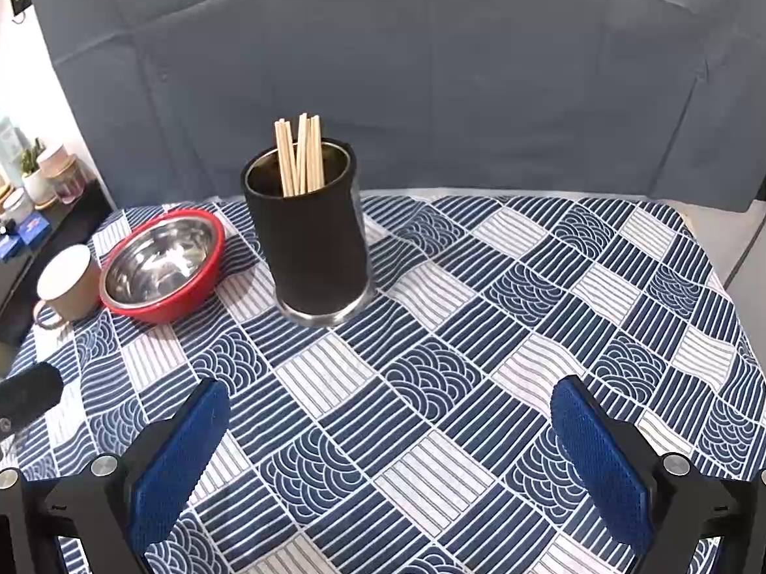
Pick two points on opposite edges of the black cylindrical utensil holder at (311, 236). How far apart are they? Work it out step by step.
True size ≈ 9.7 cm
Opposite edges: (261, 245), (362, 225)
Size in the image = sqrt((362 - 261)^2 + (245 - 225)^2) = 103 px
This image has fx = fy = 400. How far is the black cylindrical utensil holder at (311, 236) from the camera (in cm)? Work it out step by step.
Distance = focal length * true size / size in the image = 400 * 9.7 / 103 = 37.7 cm
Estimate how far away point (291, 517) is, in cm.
28.1
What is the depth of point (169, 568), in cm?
23.8
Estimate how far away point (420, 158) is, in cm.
52.9
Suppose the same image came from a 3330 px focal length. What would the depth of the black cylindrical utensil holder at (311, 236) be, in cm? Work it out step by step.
Distance = focal length * true size / size in the image = 3330 * 9.7 / 103 = 313.6 cm
